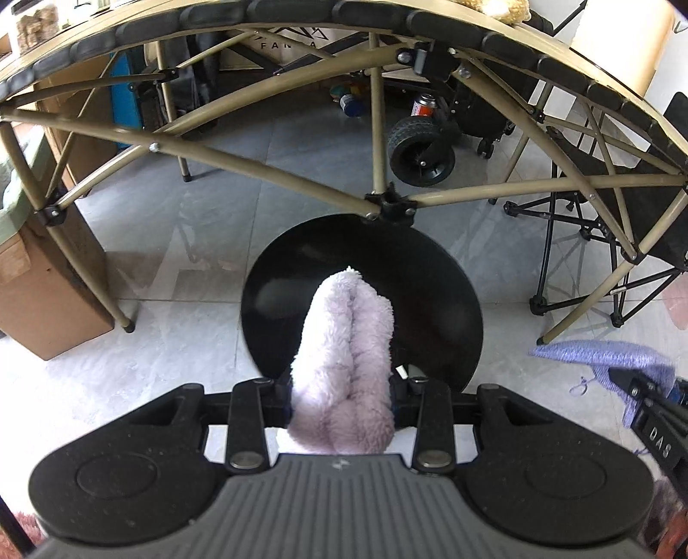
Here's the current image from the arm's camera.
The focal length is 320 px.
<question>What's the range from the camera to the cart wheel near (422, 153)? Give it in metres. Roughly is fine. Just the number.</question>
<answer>0.71</answer>
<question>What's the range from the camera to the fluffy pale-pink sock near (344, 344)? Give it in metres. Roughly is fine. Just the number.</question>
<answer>0.12</answer>
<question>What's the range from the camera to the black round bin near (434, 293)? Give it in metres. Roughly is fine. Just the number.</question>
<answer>0.35</answer>
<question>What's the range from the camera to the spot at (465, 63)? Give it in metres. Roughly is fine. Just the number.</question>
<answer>0.16</answer>
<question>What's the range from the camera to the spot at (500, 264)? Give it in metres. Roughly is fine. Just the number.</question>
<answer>0.70</answer>
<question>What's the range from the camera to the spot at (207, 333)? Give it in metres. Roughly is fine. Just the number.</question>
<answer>0.53</answer>
